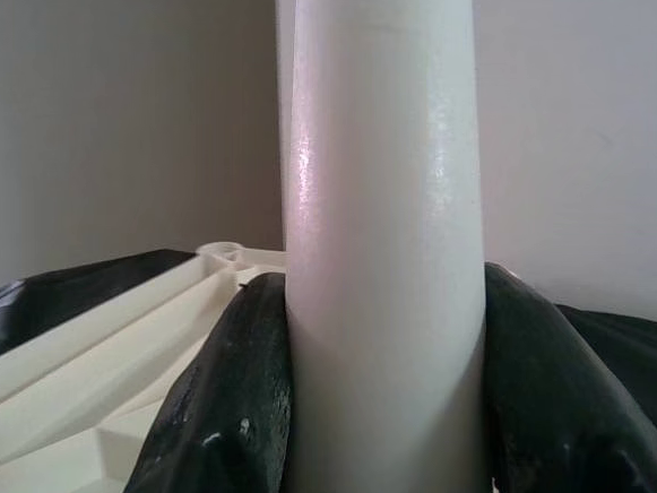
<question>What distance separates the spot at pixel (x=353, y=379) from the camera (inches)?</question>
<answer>2.6 inches.</answer>
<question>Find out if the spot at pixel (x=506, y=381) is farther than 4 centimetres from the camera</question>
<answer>Yes.</answer>
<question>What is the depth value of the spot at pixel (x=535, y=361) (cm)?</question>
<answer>6.1 centimetres.</answer>
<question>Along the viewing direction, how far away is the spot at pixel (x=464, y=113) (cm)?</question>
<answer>7.1 centimetres.</answer>
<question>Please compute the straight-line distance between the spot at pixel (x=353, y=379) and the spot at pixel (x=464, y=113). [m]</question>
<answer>0.044 metres.</answer>
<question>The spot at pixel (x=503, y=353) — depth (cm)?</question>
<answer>6.4 centimetres.</answer>
